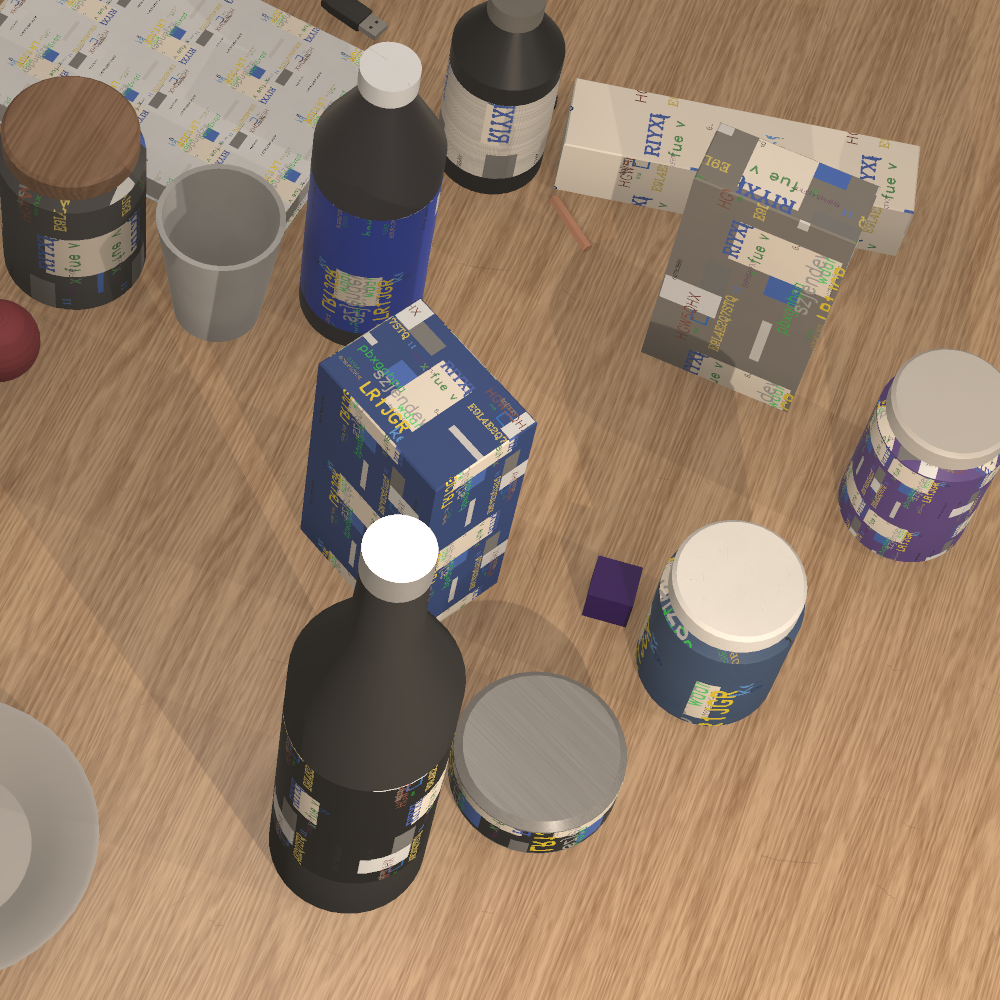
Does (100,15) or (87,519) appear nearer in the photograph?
(87,519)

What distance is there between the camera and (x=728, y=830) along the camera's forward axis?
132.9cm

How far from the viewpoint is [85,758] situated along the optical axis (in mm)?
1308

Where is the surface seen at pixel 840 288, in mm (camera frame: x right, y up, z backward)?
(189, 118, -1496)

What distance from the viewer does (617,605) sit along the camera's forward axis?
1.359 meters

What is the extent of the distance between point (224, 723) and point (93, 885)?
0.343 feet

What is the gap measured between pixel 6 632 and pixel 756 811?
1.256 ft

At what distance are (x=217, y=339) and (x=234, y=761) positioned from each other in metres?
0.242

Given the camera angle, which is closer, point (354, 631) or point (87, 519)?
point (354, 631)

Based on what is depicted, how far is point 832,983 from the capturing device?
1.296 m

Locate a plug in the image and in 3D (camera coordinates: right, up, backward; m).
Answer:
(356, 16), at (-0.082, 0.276, -1.538)

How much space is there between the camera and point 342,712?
43.78 inches

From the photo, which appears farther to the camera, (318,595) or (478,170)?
(478,170)

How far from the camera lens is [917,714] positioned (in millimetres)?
1372

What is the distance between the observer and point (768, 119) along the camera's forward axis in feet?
4.901

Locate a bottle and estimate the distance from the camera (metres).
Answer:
(371, 198), 1.320 metres

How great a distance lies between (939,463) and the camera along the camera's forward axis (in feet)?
4.349

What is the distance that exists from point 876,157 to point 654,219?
127 mm

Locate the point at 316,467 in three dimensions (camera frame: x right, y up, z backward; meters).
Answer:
(-0.090, 0.016, -1.316)
